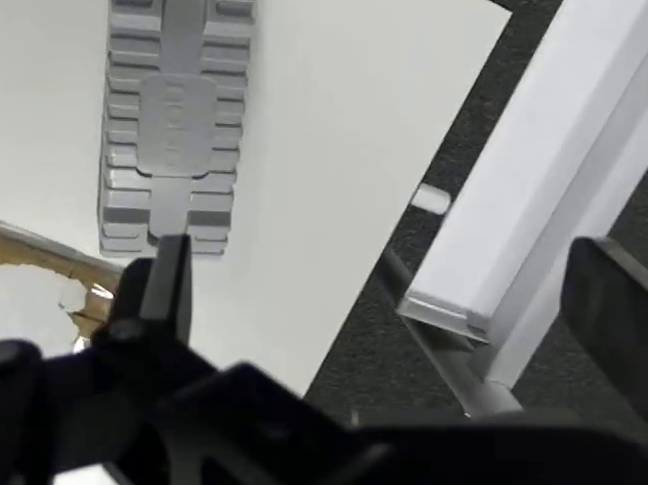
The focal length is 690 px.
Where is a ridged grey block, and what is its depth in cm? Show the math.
Position in the image: (180, 15)
Opposite edges: (105, 95), (243, 103)
Size in pixels = √((243 - 105)² + (103 - 95)²) = 138 px
Physical size ≈ 5.3 cm
Distance from the camera = focal length · physical size / size in pixels = 690 · 5.3 / 138 = 26.5 cm
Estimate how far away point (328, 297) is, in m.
0.37
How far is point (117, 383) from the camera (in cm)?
10.6
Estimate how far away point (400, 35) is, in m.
0.33
